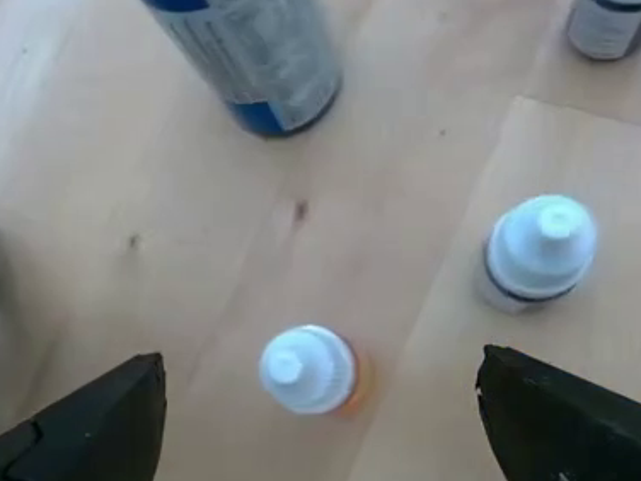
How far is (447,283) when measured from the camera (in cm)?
13.8

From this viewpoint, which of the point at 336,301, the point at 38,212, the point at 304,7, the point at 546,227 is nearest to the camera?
the point at 546,227

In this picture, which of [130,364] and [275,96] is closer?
[130,364]

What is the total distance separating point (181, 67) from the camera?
0.555 feet

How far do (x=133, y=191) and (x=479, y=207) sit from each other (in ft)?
0.320

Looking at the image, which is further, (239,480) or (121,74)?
(121,74)

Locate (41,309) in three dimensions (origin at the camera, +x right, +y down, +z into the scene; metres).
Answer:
(-0.084, 0.021, 0.159)

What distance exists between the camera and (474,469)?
127 mm

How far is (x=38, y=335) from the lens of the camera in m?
0.157

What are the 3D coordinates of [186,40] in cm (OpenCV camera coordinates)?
(-2.8, -4.1, 11.3)

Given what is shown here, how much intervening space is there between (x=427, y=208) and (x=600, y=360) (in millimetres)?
52

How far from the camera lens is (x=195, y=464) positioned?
0.139 m

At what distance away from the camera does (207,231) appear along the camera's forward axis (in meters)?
0.154

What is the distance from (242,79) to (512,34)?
74 mm

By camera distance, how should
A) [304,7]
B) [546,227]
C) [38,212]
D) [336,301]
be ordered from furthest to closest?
[38,212] → [336,301] → [304,7] → [546,227]

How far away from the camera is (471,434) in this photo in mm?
129

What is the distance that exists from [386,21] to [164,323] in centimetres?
10.4

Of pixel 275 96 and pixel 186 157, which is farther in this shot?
pixel 186 157

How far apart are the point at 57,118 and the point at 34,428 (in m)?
0.134

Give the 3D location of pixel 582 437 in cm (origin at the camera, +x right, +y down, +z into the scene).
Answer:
(3.6, 2.7, 7.8)

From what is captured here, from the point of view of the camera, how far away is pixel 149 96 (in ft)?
0.555

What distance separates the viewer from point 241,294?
0.485 feet

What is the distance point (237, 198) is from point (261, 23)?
5.5cm
